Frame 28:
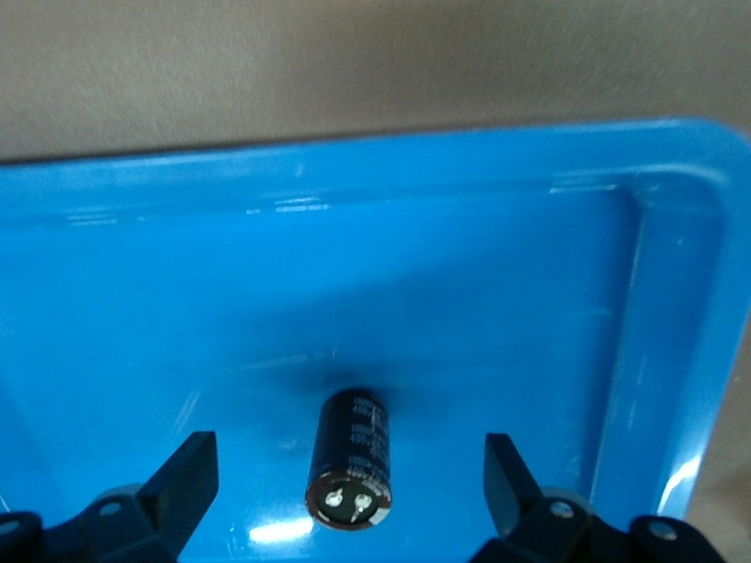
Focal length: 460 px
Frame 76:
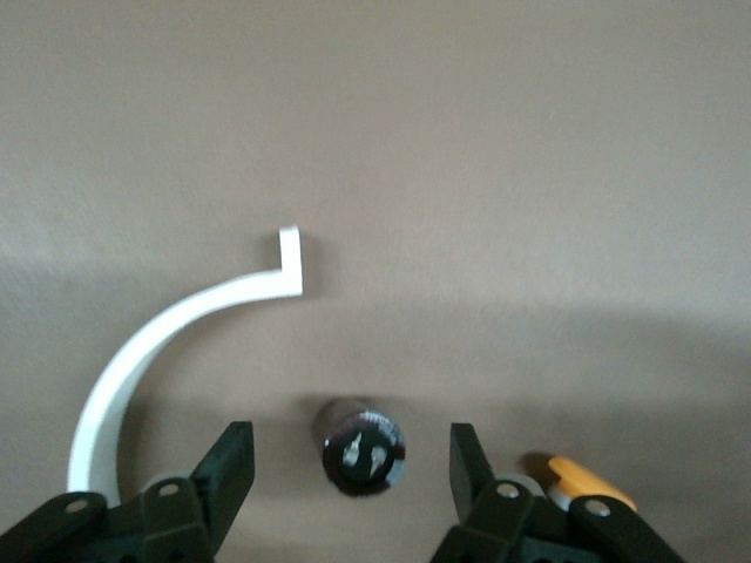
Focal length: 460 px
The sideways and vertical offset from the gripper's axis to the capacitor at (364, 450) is 0.5 cm right and 0.8 cm up.
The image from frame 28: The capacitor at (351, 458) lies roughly 1.3 cm from the fingertips.
